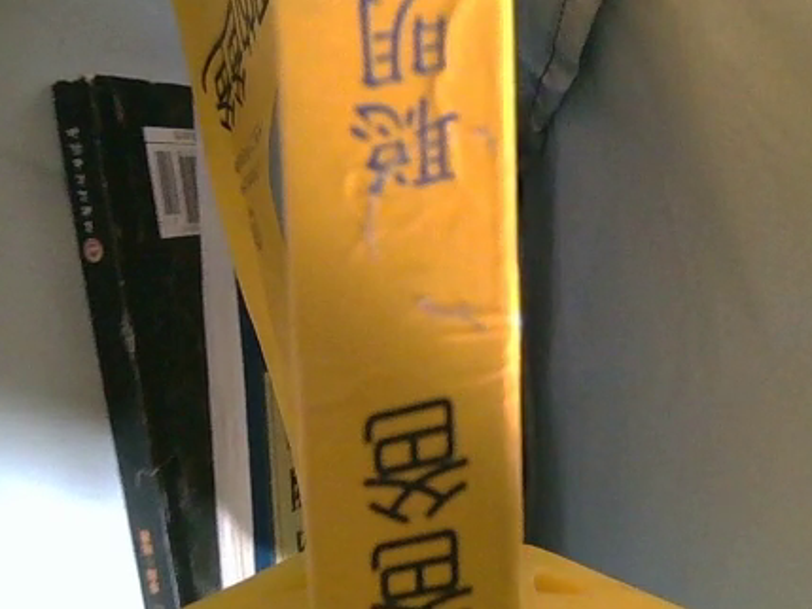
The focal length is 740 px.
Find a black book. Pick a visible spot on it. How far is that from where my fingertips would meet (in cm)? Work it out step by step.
Where the fingertips would meet: at (433, 581), depth ≈ 9.4 cm
Black book: at (148, 350), depth ≈ 18.6 cm
Forward = object depth - fingertip depth = 18.6 - 9.4 = 9.2 cm
Right of the fingertips ≈ -7.0 cm
Down from the fingertips ≈ -2.4 cm
Straight-line distance = sqrt(forward^2 + right^2 + down^2) = sqrt(9.2^2 + (-7.0)^2 + (-2.4)^2) = 11.8 cm
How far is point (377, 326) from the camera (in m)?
0.05
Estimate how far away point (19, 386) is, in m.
0.19
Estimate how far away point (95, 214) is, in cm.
18.3
